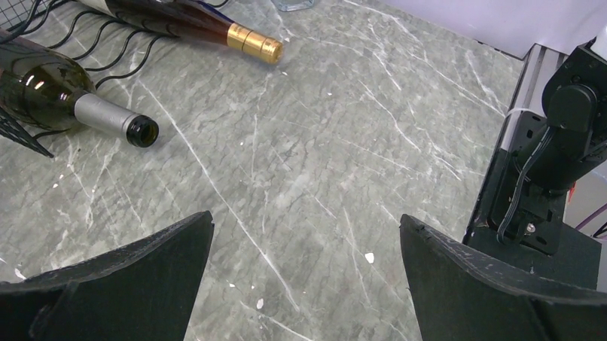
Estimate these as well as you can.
<question>If this photo were rotated 90 degrees clockwise, would the black cap at pixel (142, 131) be above or below the bottle at pixel (50, 99)?
A: above
B: below</question>
<answer>B</answer>
<question>If this photo were flipped horizontally, would the black cap at pixel (142, 131) appear on the right or left side of the gripper?
A: right
B: left</question>
<answer>A</answer>
<question>A vertical line starts at the photo's centre and slides sideways. To cross the bottle at pixel (50, 99) before reaching a side edge, which way should it slide, left or right?
A: right
B: left</question>
<answer>B</answer>
